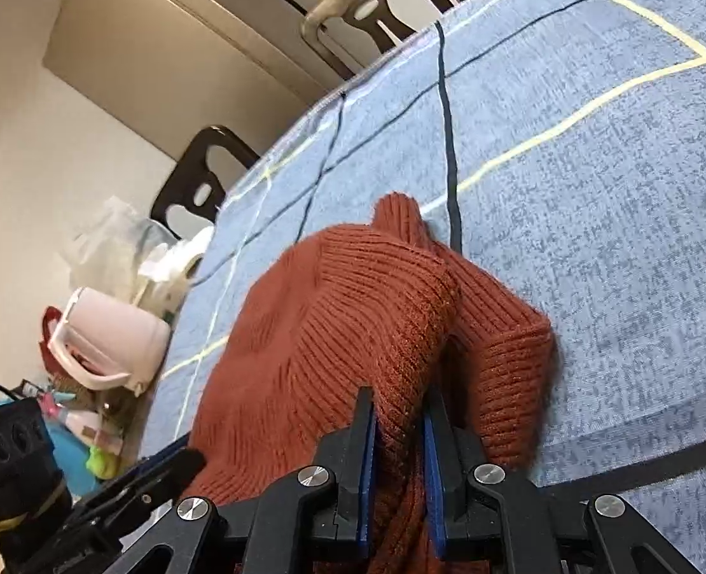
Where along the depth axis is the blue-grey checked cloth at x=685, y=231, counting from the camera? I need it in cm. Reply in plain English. 8.9 centimetres or so.
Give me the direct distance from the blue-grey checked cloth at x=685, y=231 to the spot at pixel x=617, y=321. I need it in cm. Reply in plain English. That's roughly 3.8 centimetres.
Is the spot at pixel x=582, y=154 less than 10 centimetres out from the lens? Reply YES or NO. NO
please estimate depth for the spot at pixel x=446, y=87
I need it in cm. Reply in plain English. I'd estimate 28.3 centimetres.
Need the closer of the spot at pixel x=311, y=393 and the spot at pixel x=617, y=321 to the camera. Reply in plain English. Should be the spot at pixel x=617, y=321.
